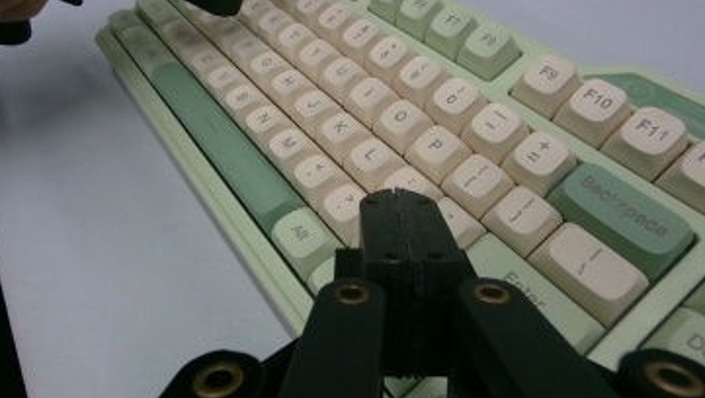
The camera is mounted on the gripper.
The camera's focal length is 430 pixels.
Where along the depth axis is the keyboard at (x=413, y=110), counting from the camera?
About 160 millimeters
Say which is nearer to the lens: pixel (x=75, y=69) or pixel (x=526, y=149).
Pixel (x=526, y=149)
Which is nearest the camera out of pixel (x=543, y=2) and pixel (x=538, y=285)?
Pixel (x=538, y=285)
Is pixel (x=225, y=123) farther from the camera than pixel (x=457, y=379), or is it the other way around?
Pixel (x=225, y=123)
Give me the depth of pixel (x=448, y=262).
About 77 millimeters
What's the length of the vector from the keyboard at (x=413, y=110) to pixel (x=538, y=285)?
About 77 millimeters
